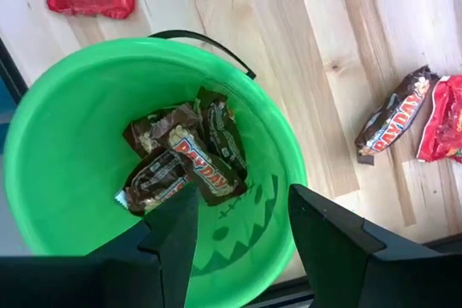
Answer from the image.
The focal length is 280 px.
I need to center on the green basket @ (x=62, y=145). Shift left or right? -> left
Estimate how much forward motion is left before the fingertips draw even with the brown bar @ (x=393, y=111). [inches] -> about 5.2 in
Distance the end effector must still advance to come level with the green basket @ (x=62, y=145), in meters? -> about 0.072 m
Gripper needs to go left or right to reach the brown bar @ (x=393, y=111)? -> right
